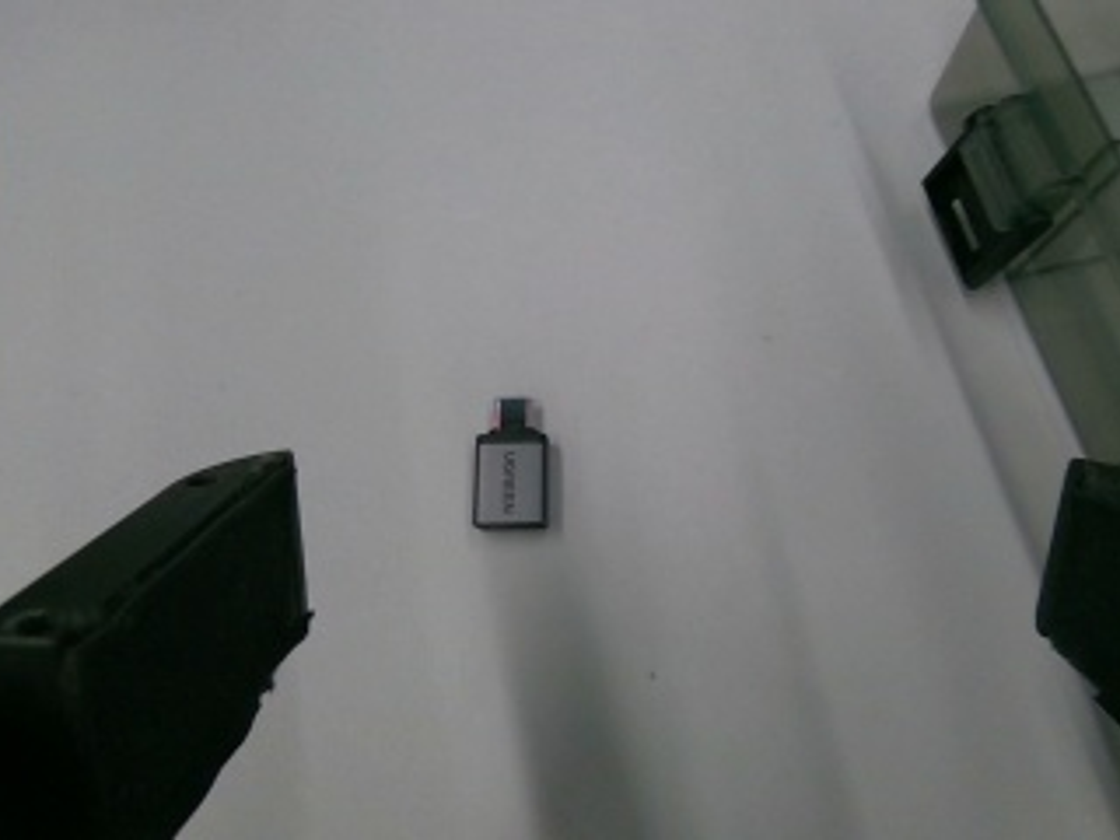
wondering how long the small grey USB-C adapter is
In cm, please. 2.5 cm
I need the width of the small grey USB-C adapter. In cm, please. 1.4 cm
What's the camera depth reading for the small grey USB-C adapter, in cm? 14.9 cm
